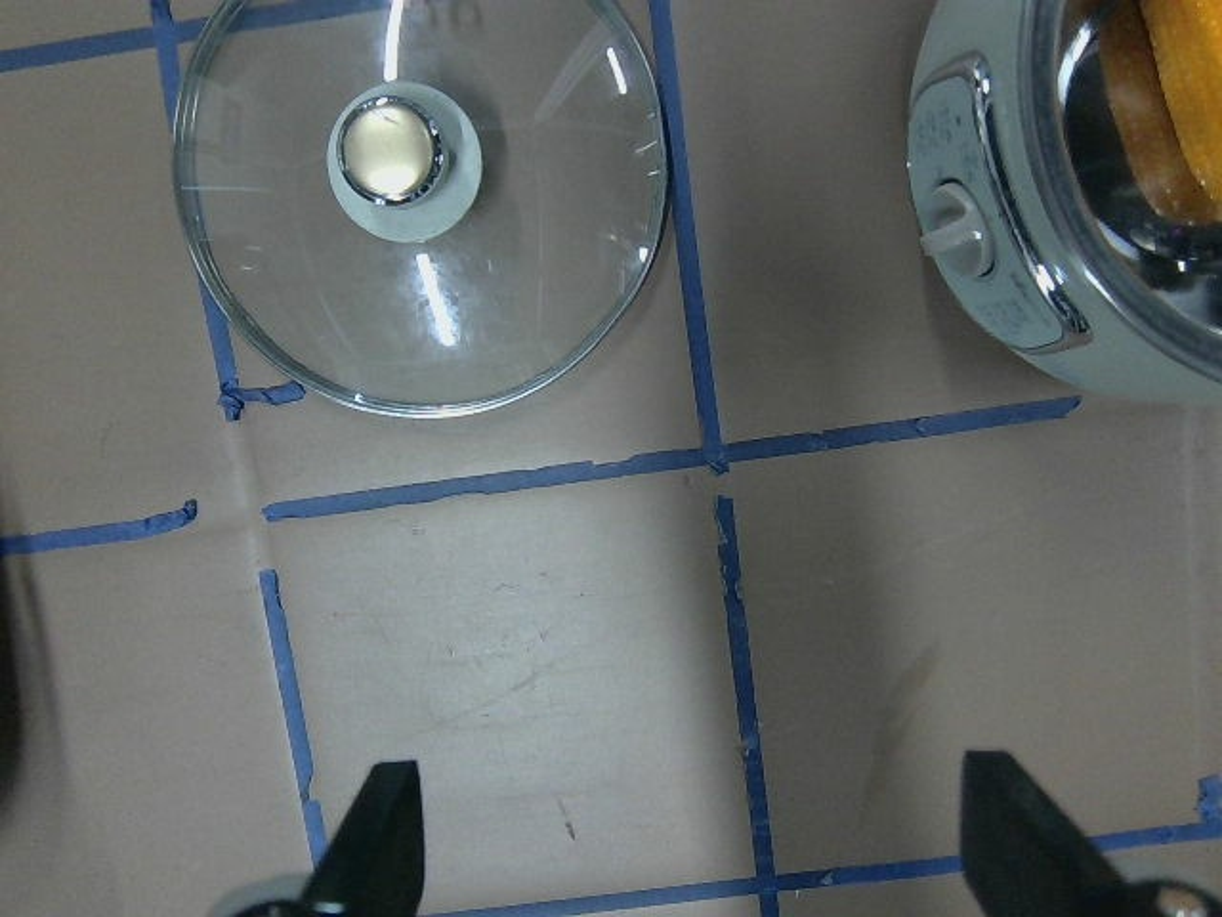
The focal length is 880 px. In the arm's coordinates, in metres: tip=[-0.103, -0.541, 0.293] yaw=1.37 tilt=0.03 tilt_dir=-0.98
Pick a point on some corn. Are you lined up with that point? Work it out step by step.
Corn: at (1186, 27)
Where the gripper would land: (653, 501)
Error right in the picture ≈ 0.207 m
Error up in the picture ≈ 0.199 m
Picture right, in the arm's axes = (cos(yaw), sin(yaw)) = (cos(1.37), sin(1.37)) = (0.199, 0.980)
Picture up, in the arm's axes = (-sin(yaw), cos(yaw)) = (-0.980, 0.199)
Move = error right × picture right + error up × picture up = 0.207 × (0.199, 0.980) + 0.199 × (-0.980, 0.199) = (-0.154, 0.242) m
Goal = tip + move = (-0.103, -0.541) + (-0.154, 0.242) = (-0.257, -0.299) m
Length of the move = √((-0.154)² + 0.242²) = 0.287 m
Lined up (within 0.02 m)? 0.287 ≥ 0.02, so no
